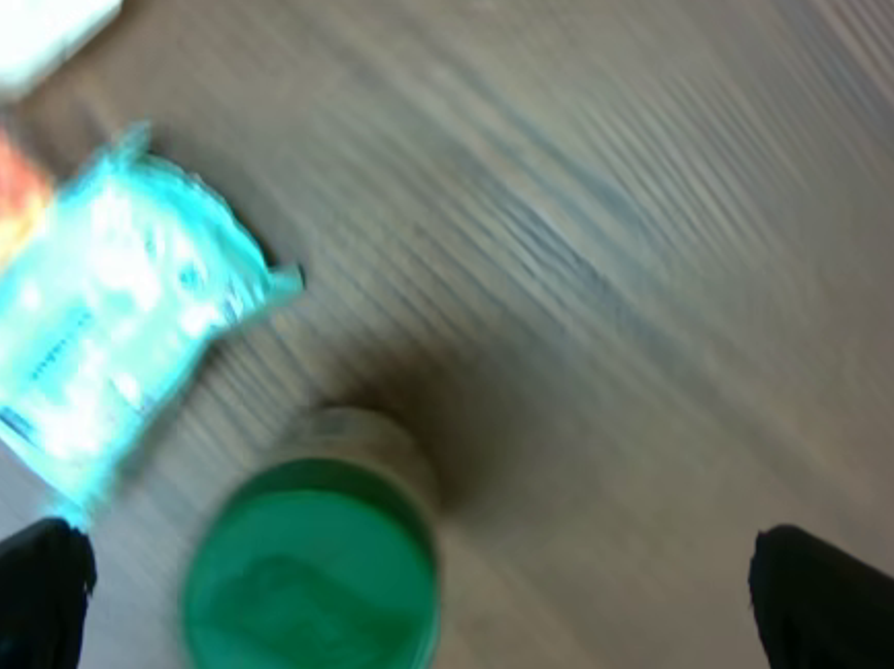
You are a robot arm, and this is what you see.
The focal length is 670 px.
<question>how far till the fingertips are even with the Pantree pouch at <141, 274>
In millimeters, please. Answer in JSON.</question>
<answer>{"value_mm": 125}</answer>
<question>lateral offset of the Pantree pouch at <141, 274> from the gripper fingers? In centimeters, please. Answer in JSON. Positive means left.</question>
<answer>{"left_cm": 9.4}</answer>
